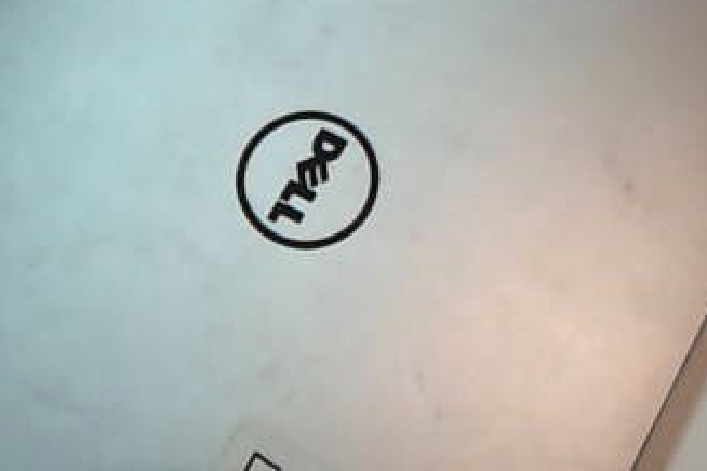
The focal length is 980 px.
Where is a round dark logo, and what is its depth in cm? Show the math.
Location: (305, 171)
Opposite edges: (236, 179), (377, 179)
Span in the image = 377 − 236 = 141 px
Physical span ≈ 3.9 cm
Distance = focal length × physical span ÷ span in the image = 980 × 3.9 ÷ 141 = 27.1 cm
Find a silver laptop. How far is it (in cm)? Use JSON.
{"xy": [305, 214], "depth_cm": 27.2}
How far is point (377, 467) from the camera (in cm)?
25.5
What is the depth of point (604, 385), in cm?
25.9
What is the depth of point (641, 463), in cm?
27.2
